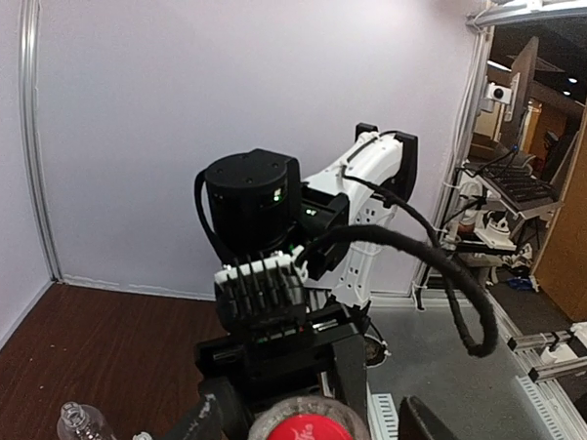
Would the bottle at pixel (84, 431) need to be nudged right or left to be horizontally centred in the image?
right
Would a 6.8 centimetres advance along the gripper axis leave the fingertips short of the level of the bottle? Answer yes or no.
Yes.
